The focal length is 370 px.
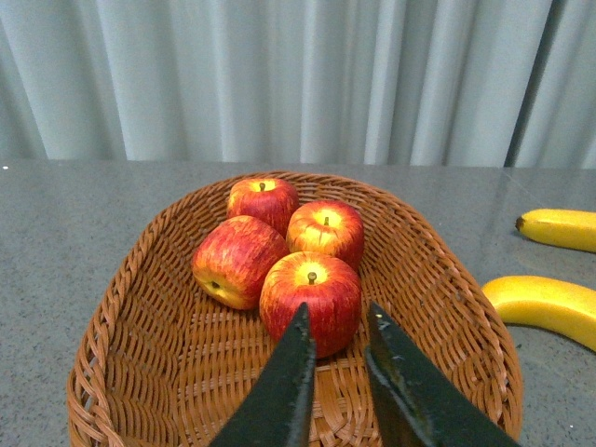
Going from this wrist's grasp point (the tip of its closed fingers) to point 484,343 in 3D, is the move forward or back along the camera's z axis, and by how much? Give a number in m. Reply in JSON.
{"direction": "forward", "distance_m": 0.104}

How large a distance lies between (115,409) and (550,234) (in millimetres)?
437

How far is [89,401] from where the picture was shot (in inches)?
6.99

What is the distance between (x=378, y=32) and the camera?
54.3cm

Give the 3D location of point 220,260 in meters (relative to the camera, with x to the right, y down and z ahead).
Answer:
(-0.055, 0.022, 0.266)

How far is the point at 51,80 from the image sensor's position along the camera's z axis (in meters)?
0.580

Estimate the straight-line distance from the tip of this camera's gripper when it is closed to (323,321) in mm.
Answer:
132

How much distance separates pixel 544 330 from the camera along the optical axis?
299 mm

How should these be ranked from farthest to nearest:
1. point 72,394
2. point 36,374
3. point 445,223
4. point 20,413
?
point 445,223, point 36,374, point 20,413, point 72,394

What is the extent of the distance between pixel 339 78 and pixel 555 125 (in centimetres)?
37.1

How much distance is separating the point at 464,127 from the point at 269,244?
50.7cm

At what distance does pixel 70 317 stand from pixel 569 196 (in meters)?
0.640

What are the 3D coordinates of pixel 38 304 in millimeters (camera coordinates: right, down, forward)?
(-222, 65, 316)

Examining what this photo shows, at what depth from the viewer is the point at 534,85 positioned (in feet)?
1.917

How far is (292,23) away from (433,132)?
28.4 centimetres

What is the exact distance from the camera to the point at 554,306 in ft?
0.936

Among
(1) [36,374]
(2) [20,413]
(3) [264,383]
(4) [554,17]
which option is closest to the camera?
(3) [264,383]

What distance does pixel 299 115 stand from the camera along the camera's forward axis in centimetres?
61.6

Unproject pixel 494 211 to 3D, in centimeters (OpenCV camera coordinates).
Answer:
(26.0, -2.3, 48.8)

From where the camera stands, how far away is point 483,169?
635 mm

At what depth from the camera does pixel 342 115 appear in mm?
630

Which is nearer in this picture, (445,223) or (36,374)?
(36,374)

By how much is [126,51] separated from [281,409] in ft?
2.082

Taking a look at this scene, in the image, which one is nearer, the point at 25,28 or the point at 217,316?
the point at 217,316

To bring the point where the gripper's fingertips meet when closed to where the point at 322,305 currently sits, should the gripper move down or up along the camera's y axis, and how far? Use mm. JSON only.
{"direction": "down", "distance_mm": 28}

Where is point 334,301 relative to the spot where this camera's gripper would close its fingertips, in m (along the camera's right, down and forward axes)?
(0.013, 0.026, 0.128)

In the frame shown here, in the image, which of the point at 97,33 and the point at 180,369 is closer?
the point at 180,369
